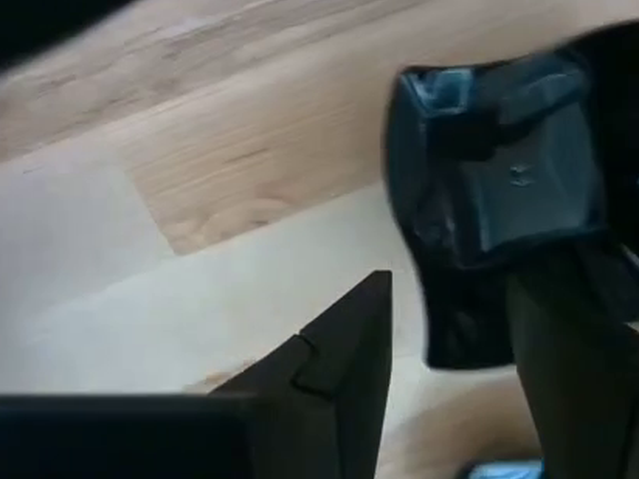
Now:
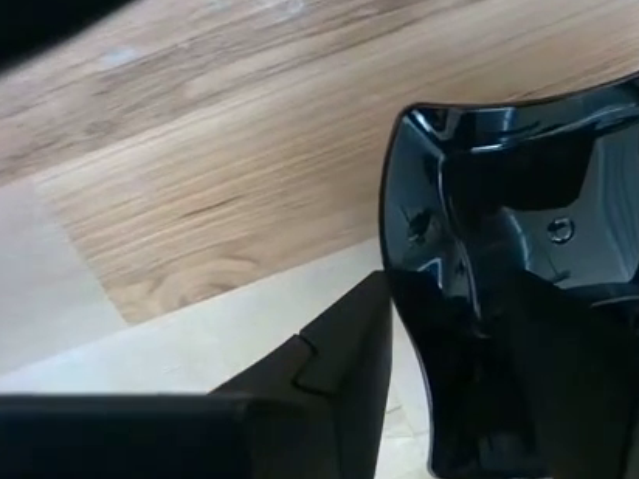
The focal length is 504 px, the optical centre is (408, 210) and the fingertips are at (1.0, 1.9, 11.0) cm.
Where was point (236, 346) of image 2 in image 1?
[267, 275]
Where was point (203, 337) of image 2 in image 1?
[240, 268]
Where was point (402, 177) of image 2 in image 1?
[401, 131]
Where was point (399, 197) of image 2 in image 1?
[399, 148]
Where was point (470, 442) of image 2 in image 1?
[458, 336]
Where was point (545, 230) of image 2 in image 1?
[510, 175]
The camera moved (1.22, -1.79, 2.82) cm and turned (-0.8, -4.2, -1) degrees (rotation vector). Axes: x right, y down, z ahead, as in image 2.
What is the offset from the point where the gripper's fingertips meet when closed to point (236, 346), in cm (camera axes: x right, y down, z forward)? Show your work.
Same point in image 1: (267, 275)
Lens distortion: small
Without the rotation = (267, 275) rotated by (0.8, 4.2, 1) degrees = (305, 265)
Shift in y = 265 - 346 = -81 px
Pixels from centre = 265 - 210 = 55 px
Depth = (focal length × move down - pixels from centre × move ahead) / shift = (504 × (-1.79) - 55 × 2.82) / (-81) = (-902.16 - 155.1) / (-81) = -1057.26 / (-81) = 13.1 cm
Right of the camera = (x - centre x) × depth / focal length = (236 - 408) × 13.1 / 504 = -4.5 cm
Down from the camera = (y - centre y) × depth / focal length = (346 - 210) × 13.1 / 504 = 3.5 cm
Offset = (right, down, depth) - fingertips = (-4.5, 3.5, 13.1) - (1.0, 1.9, 11.0) = (-5.5, 1.6, 2.1) cm
Is that point where the fingertips would close? no
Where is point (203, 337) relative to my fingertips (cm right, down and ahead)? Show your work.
Same point in image 1: (240, 268)
Lens distortion: small
Without the rotation = (240, 268) rotated by (0.8, 4.2, 1) degrees = (279, 257)
Shift in y = 257 - 337 = -80 px
Pixels from centre = 257 - 210 = 47 px
Depth = (focal length × move down - pixels from centre × move ahead) / shift = (504 × (-1.79) - 47 × 2.82) / (-80) = (-902.16 - 132.54) / (-80) = -1034.7 / (-80) = 12.9 cm
Right of the camera = (x - centre x) × depth / focal length = (203 - 408) × 12.9 / 504 = -5.2 cm
Down from the camera = (y - centre y) × depth / focal length = (337 - 210) × 12.9 / 504 = 3.3 cm
Offset = (right, down, depth) - fingertips = (-5.2, 3.3, 12.9) - (1.0, 1.9, 11.0) = (-6.2, 1.4, 1.9) cm
Is that point where the fingertips would close? no
